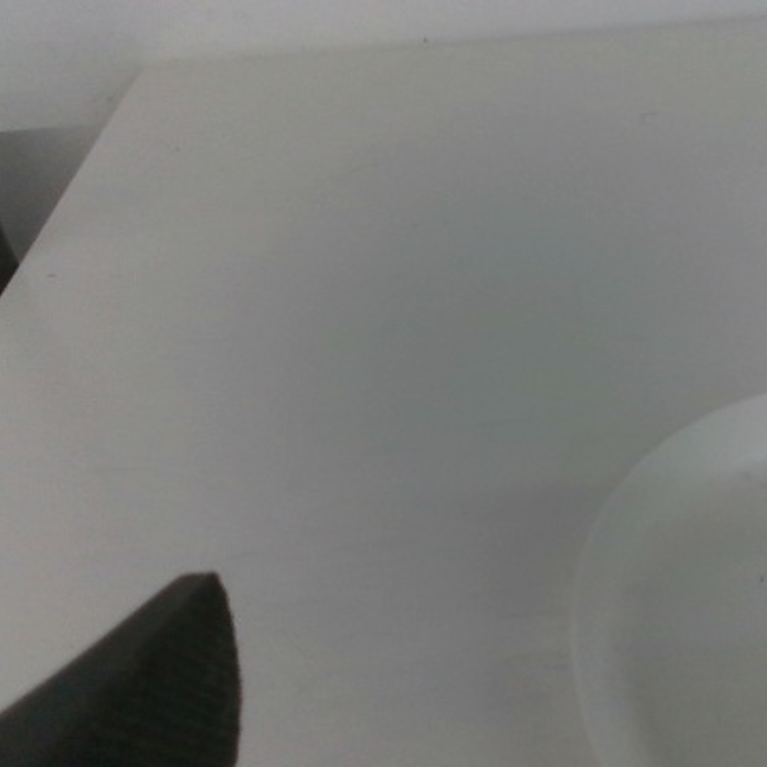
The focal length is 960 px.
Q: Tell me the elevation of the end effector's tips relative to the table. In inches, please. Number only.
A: 4.7
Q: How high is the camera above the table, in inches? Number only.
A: 8.7
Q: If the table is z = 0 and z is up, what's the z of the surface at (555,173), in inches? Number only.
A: 0.0
